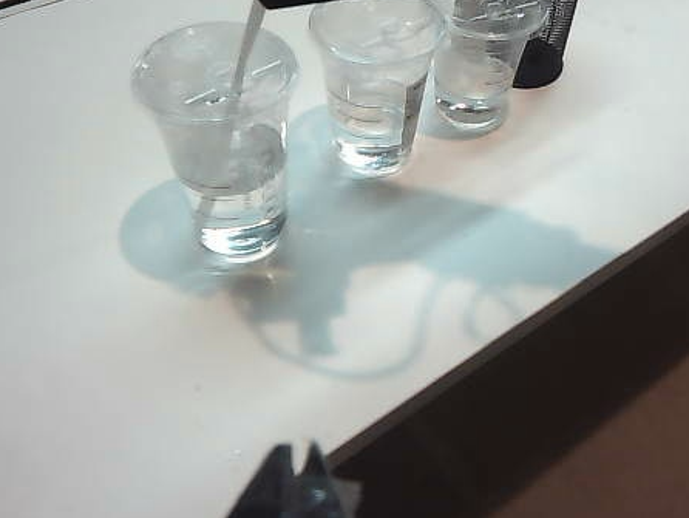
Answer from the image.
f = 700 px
Prompt: 0.1 m forward along the gripper axis — would that still leave it short of the cup at (223, 136)?
Response: Yes.

Prompt: What's the lateral misalignment of the cup at (223, 136) relative to the jaws (m)?
Response: My estimate is 0.075 m left.

